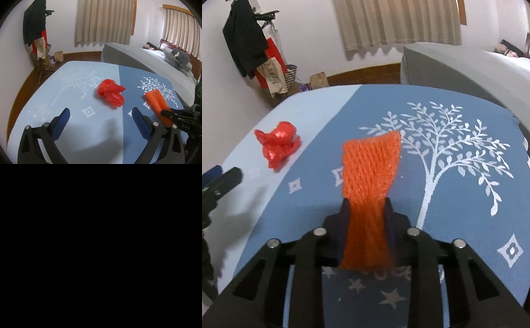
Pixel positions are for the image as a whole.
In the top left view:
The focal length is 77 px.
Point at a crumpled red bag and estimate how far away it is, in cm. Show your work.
Position in the image: (110, 92)
Edge pixels: (106, 102), (117, 84)
Size in the image = √((117 - 106)² + (102 - 84)²) = 21 px
True size ≈ 4.8 cm
Depth = focal length × true size / size in the image = 77 × 4.8 / 21 = 17.6 cm
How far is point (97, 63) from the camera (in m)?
0.365
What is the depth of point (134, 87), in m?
0.248
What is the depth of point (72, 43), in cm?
157.5
